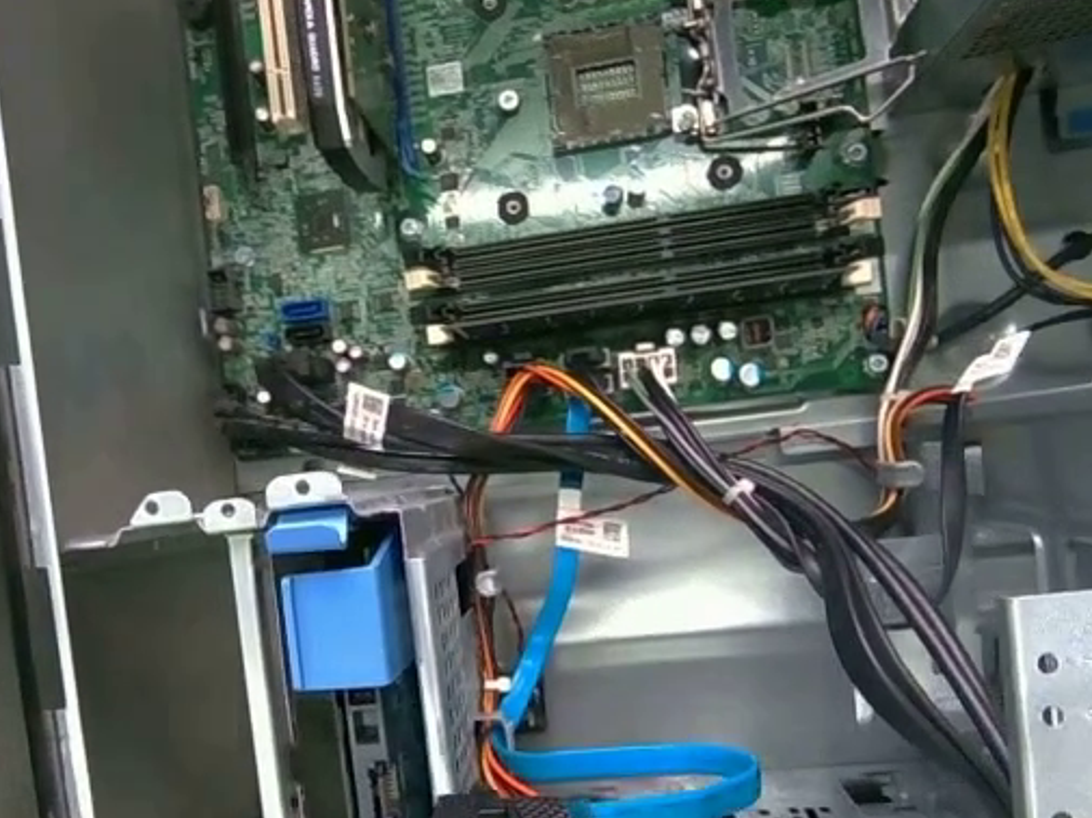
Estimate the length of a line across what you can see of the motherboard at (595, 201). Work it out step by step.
Actual size ≈ 24.2 cm
Opposite edges: (204, 201), (879, 201)
Size in the image = 879 - 204 = 675 px
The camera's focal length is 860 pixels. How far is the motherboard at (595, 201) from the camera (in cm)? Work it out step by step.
Depth = focal length × actual size / size in the image = 860 × 24.2 / 675 = 30.8 cm
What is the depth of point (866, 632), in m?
0.210
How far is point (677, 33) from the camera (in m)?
0.301
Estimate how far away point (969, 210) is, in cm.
29.3
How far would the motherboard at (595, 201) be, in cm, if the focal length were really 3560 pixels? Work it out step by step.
Depth = focal length × actual size / size in the image = 3560 × 24.2 / 675 = 127.6 cm
